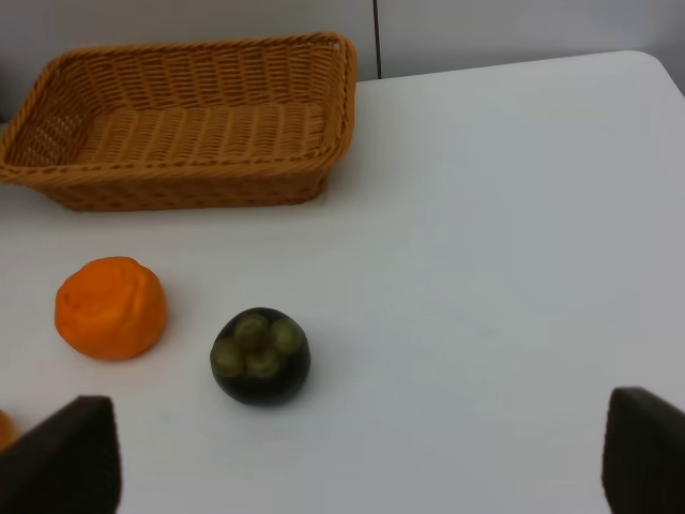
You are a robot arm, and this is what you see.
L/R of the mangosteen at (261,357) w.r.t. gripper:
Left
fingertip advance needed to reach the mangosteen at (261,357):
24 centimeters
